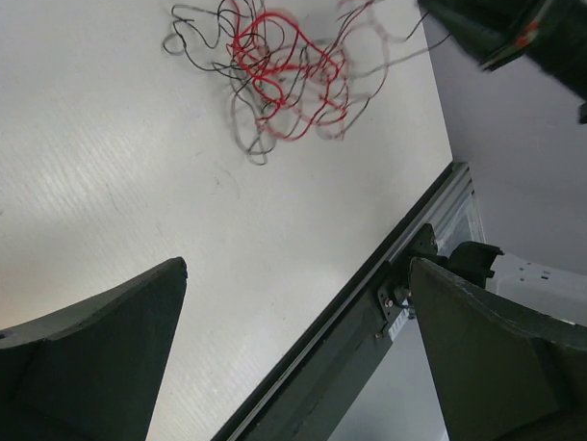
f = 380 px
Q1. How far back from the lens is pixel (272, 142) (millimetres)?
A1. 441

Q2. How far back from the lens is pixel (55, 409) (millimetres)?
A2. 72

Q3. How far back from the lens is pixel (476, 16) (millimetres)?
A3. 315

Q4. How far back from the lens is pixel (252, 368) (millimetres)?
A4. 441

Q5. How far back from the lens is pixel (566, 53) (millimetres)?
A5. 310

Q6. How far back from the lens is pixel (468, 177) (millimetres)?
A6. 807

